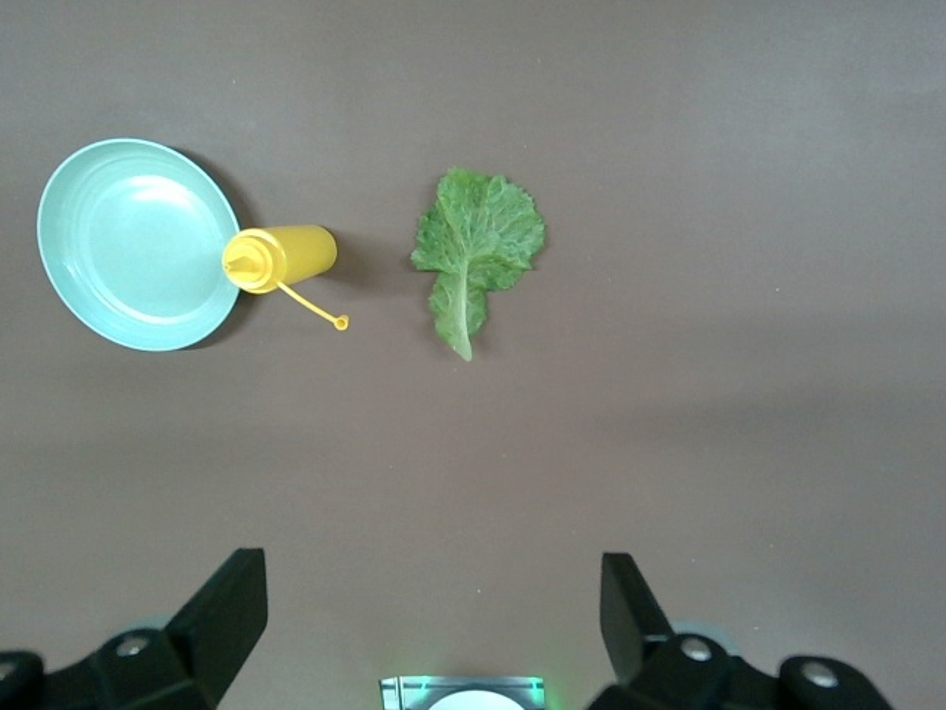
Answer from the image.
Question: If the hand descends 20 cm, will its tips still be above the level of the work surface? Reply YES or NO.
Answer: YES.

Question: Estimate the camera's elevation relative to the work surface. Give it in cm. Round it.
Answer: 55 cm.

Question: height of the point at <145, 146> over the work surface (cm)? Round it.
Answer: 2 cm.

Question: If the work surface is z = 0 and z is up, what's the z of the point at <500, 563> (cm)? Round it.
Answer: 0 cm.

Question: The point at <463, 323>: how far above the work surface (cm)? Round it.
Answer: 3 cm.

